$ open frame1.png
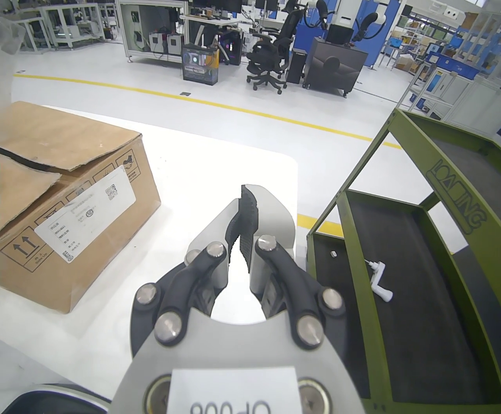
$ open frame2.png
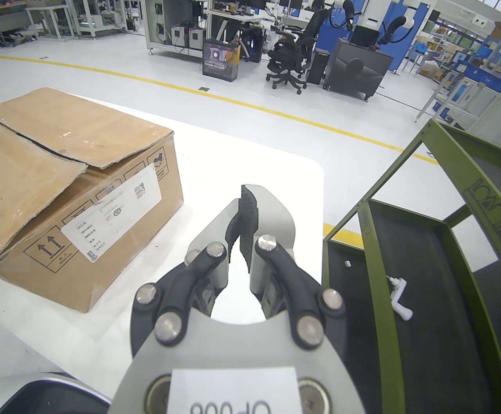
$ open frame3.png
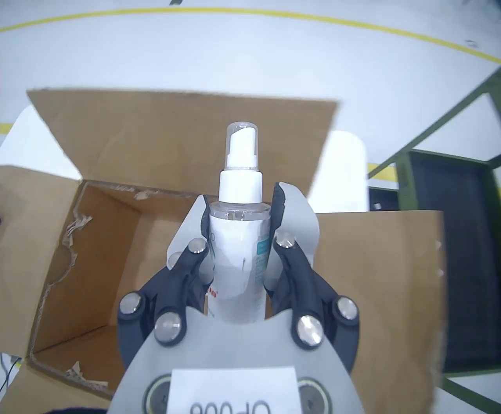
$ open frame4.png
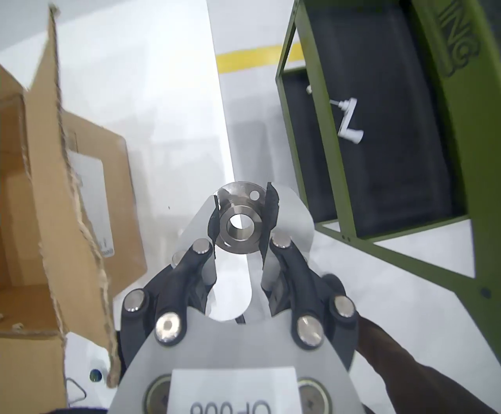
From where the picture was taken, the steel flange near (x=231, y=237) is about 5.2 inches away.
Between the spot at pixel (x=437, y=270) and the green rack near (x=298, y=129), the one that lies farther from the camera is the green rack near (x=298, y=129).
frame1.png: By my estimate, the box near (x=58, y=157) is 8.8 inches from the camera.
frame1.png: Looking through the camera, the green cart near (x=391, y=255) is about 23.6 inches away.
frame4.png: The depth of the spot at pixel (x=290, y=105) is 30.9 inches.
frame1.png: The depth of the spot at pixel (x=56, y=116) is 11.7 inches.
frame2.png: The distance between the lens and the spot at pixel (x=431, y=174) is 72.8 inches.
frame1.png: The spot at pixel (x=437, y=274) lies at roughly 22.5 inches from the camera.
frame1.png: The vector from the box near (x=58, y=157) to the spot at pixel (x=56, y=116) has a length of 5.7 inches.
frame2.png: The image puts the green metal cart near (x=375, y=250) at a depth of 22.1 inches.
